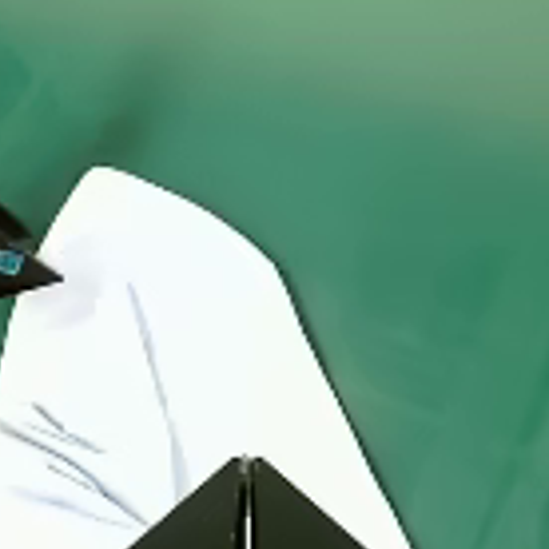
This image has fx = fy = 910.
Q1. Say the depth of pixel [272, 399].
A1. 52.4 centimeters

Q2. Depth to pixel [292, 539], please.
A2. 12.8 centimeters

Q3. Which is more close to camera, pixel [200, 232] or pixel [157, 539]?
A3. pixel [157, 539]

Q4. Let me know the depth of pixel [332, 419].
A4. 51.3 centimeters

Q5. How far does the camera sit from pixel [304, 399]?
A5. 52.0 centimeters

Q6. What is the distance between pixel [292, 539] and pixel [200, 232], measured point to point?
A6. 45.2 centimeters

